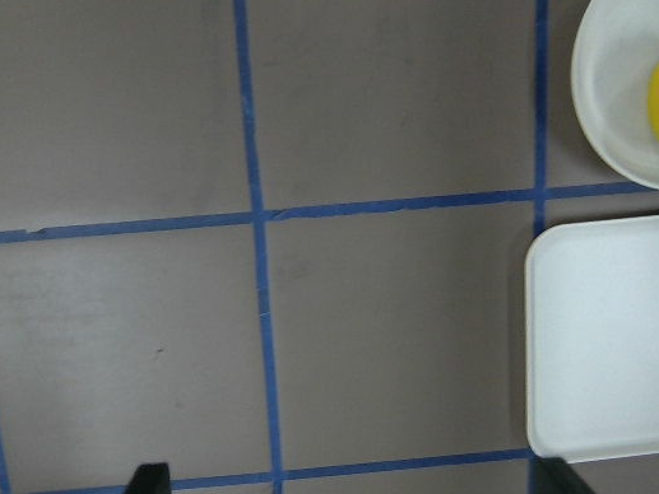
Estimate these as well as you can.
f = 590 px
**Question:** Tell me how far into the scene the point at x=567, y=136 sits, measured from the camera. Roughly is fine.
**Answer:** Roughly 20 inches from the viewpoint.

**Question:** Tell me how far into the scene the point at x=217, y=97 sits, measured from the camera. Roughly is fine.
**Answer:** Roughly 19 inches from the viewpoint.

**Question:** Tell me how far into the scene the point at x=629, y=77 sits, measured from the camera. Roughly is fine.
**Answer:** Roughly 19 inches from the viewpoint.

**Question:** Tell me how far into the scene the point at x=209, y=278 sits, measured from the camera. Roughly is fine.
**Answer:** Roughly 20 inches from the viewpoint.

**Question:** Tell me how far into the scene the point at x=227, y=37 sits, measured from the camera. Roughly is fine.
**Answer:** Roughly 18 inches from the viewpoint.

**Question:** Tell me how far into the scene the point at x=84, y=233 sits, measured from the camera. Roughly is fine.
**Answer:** Roughly 19 inches from the viewpoint.

